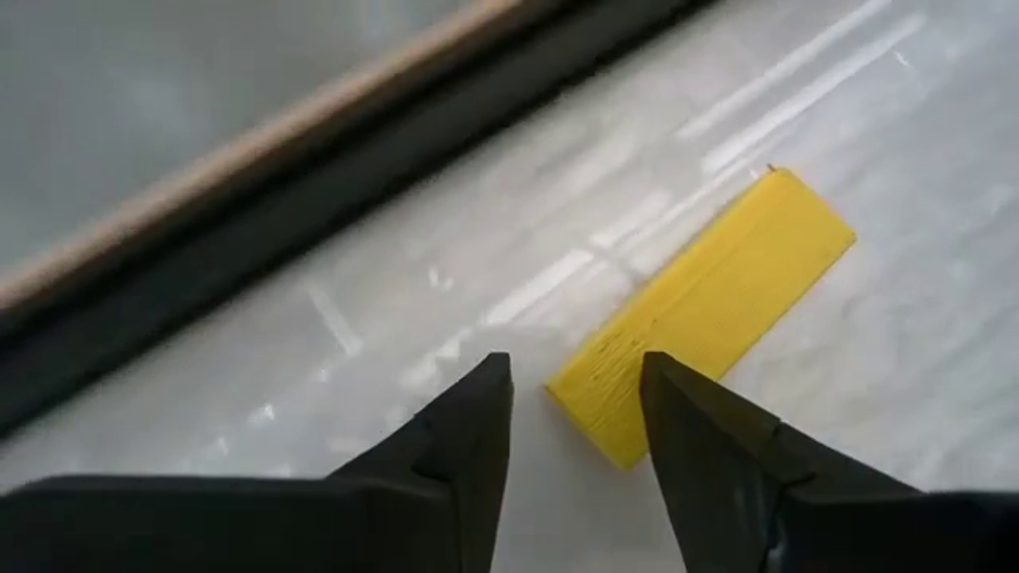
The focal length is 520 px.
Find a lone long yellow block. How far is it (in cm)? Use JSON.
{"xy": [701, 320], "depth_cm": 11.7}
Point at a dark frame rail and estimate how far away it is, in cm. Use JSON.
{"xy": [304, 209], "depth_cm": 11.8}
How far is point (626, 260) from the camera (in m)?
0.127
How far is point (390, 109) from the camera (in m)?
0.120
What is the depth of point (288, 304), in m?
0.125
